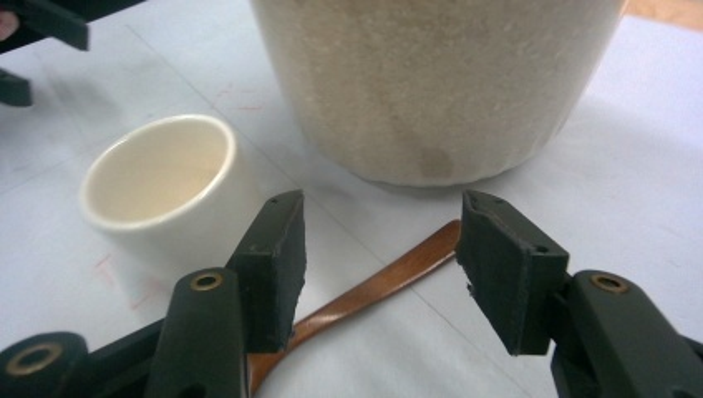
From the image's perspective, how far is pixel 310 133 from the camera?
19.2 cm

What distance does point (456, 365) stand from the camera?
146 mm

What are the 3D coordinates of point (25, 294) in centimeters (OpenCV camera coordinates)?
(-17.8, 5.2, 19.6)

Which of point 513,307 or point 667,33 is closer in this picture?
point 513,307

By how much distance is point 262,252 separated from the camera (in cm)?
7.4

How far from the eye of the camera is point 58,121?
30.0 centimetres

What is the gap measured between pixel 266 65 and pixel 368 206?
0.186m

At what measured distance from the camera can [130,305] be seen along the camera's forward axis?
183 mm

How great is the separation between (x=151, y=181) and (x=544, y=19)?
17.2cm

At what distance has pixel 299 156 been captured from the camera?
23.6 centimetres

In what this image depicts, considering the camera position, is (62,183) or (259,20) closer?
(259,20)

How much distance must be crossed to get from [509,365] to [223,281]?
126 mm

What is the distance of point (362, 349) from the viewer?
0.155 m

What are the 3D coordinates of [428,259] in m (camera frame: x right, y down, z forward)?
(0.038, 0.029, 0.175)

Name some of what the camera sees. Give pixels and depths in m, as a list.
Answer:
- small white cup [161, 178]: 0.170 m

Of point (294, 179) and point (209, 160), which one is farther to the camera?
point (294, 179)

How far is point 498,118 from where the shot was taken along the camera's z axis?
0.147m

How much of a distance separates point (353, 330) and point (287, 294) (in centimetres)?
8.9
